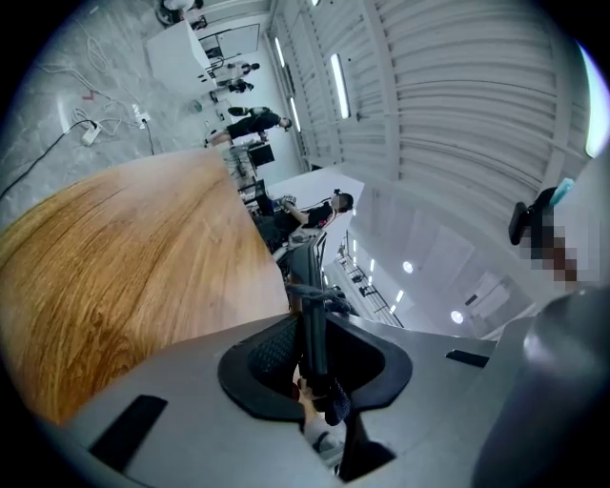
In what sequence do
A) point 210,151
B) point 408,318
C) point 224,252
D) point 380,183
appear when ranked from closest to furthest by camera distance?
point 224,252 → point 210,151 → point 380,183 → point 408,318

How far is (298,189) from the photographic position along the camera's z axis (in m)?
3.011

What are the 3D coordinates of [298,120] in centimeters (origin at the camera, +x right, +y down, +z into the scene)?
(-35.1, -426.6, 417.9)

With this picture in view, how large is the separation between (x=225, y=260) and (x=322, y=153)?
5070mm

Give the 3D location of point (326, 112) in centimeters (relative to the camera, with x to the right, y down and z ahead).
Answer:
(42.6, -313.8, 280.2)

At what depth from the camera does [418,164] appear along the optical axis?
160.9cm

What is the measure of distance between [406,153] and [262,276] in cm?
248.2

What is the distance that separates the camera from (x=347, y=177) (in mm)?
3443

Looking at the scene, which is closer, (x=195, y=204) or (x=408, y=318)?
(x=195, y=204)

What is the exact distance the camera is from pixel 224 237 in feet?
1.343

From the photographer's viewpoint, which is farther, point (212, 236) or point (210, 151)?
point (210, 151)

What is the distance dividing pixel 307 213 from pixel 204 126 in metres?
3.426

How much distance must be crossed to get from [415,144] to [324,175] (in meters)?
1.977

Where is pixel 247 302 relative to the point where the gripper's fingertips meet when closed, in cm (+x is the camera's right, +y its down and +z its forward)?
(-19.1, 12.7, 28.4)

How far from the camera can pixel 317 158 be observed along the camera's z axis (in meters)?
4.528

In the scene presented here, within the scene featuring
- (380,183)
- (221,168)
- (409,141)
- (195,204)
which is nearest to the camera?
(195,204)

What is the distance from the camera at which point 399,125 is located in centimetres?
154.8

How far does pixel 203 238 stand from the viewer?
0.966 ft

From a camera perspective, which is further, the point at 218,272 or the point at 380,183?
the point at 380,183

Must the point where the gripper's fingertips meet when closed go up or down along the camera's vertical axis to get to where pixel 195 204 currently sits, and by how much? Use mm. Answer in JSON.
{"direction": "up", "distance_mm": 148}

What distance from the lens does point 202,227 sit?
0.997ft

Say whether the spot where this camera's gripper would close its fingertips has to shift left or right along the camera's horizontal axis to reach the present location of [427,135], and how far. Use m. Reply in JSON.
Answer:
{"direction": "right", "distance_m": 1.494}

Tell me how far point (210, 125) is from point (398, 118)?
4.212 meters

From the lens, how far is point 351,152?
9.859 ft

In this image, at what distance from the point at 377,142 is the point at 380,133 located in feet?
0.572

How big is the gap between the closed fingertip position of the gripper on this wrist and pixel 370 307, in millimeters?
6708

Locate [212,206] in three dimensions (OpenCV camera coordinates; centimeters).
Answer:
(-29.5, -11.0, 38.8)
